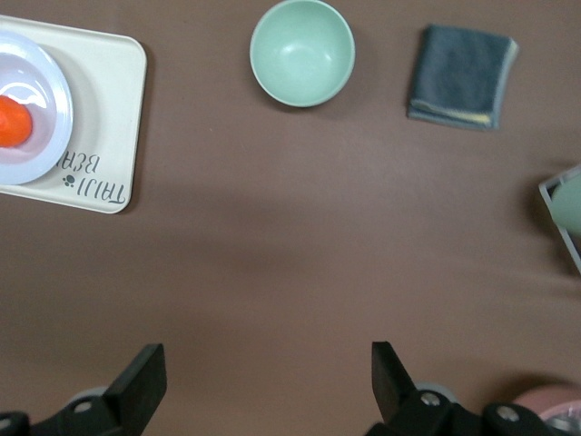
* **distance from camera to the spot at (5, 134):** 50.8 cm
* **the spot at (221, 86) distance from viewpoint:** 51.7 cm
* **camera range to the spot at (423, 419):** 9.5 cm
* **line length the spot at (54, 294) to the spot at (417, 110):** 63.9 cm
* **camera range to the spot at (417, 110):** 49.1 cm
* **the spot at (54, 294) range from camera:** 57.7 cm
